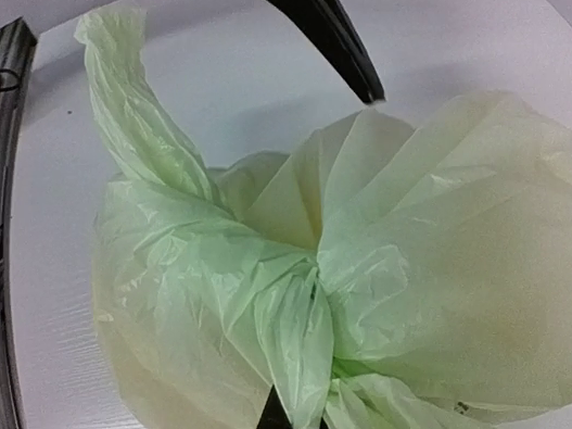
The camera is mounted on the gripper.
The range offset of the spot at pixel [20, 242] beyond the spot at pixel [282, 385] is 0.21 m.
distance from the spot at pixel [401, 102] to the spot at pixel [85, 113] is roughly 0.31 m
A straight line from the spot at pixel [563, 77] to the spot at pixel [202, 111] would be 0.39 m long.
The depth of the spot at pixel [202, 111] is 0.32 m.
